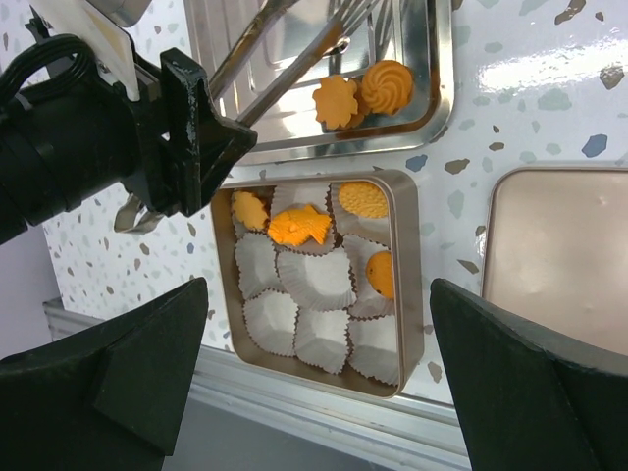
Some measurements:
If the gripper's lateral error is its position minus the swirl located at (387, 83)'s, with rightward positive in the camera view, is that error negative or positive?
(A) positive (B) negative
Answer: B
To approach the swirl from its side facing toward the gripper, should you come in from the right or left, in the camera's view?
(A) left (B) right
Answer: A
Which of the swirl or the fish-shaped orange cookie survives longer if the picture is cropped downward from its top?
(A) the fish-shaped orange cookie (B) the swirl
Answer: A
